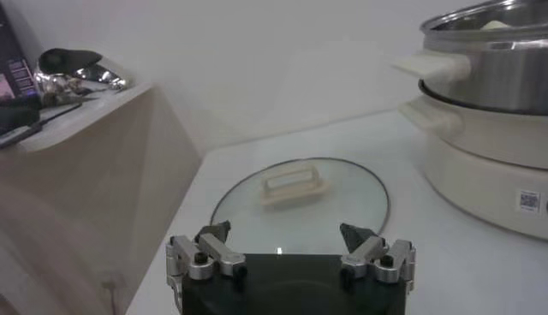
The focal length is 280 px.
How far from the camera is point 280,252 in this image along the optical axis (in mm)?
379

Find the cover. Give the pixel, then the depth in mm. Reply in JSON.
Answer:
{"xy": [300, 201], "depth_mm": 461}

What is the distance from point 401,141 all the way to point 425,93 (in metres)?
0.218

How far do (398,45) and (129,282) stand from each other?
3.745ft

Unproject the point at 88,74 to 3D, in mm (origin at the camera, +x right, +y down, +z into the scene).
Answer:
(-404, -181, 604)

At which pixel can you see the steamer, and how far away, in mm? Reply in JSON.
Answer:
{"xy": [488, 63], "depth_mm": 256}

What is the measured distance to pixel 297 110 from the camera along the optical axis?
70.0 cm

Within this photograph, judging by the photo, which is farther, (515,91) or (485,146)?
(485,146)

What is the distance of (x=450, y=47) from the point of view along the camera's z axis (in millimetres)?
285

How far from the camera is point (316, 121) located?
710mm

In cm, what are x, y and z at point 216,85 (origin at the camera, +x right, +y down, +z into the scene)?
(-14.2, -17.7, 67.9)

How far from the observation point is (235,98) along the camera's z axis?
69.3cm

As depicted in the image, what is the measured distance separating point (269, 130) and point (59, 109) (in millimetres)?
453

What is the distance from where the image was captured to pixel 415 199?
0.405 metres

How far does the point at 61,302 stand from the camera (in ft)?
3.368

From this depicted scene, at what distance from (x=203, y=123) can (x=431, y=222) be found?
1.838 feet

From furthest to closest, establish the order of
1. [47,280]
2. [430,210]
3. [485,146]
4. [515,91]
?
[47,280], [430,210], [485,146], [515,91]

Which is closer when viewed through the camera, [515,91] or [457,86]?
[515,91]

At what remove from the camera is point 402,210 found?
1.283ft
